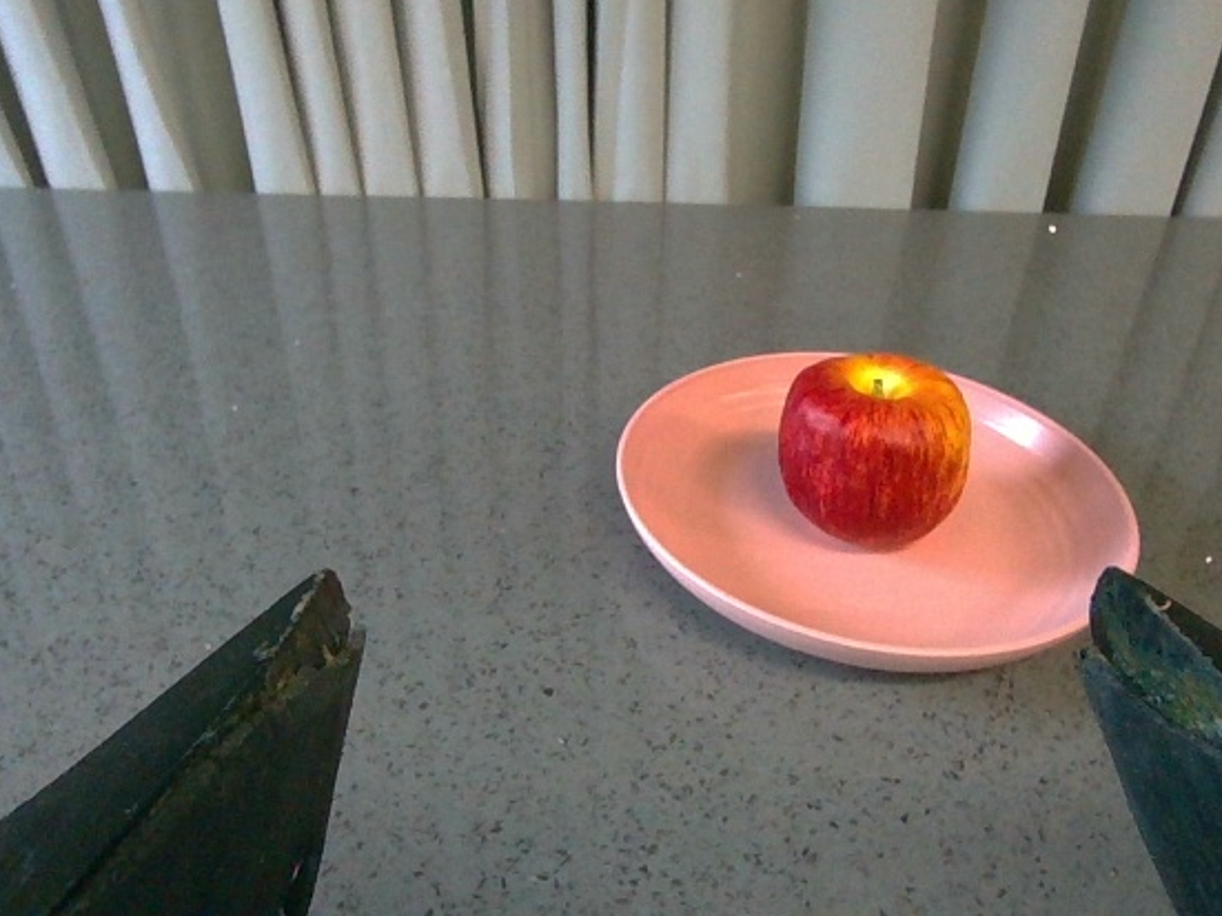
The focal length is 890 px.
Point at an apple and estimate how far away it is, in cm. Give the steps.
Location: (874, 426)
Endpoints: (874, 353), (874, 551)
Span in the image = 551 − 353 = 198 px
Physical span ≈ 7.4 cm
Depth = focal length × physical span ÷ span in the image = 890 × 7.4 ÷ 198 = 33.3 cm
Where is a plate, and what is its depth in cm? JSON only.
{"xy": [992, 588], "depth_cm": 31.8}
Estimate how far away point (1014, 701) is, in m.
0.278
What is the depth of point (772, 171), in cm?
74.1
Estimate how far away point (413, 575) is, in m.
0.327
